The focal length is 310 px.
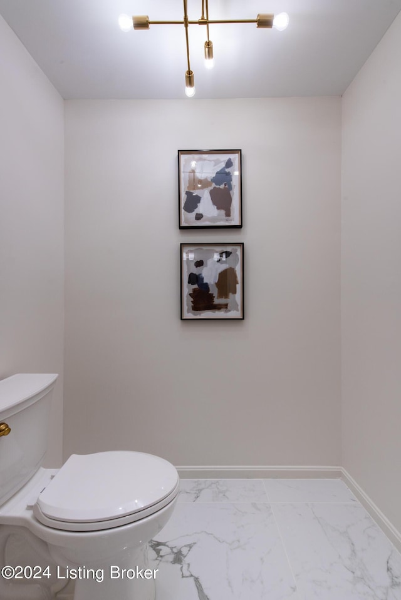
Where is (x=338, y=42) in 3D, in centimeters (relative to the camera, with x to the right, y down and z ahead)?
(66, -123, 150)

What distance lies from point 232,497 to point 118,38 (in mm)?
2363

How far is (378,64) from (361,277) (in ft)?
3.42

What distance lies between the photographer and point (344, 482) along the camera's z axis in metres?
1.84

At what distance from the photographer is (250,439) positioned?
190 cm

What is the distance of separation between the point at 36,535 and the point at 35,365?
2.64ft

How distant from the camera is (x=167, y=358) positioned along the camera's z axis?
1.90 m

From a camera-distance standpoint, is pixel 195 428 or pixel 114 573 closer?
pixel 114 573

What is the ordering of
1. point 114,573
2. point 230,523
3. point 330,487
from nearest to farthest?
1. point 114,573
2. point 230,523
3. point 330,487

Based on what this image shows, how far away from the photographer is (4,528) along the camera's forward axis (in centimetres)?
103

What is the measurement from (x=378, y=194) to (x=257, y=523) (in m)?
1.70

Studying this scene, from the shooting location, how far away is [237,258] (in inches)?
73.9

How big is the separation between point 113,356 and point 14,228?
880 millimetres

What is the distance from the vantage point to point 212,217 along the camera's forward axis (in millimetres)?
1872

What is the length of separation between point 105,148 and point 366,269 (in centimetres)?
165

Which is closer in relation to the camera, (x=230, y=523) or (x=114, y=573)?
(x=114, y=573)

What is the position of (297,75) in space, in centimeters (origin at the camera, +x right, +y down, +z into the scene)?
(53, -122, 170)

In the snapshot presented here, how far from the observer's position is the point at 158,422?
74.8 inches

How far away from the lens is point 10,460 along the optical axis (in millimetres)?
1051

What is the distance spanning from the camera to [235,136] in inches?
74.4

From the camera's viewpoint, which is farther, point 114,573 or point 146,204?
point 146,204

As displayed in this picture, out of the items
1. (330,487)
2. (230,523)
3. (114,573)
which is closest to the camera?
(114,573)

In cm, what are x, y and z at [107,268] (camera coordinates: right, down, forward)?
(-57, -19, 190)
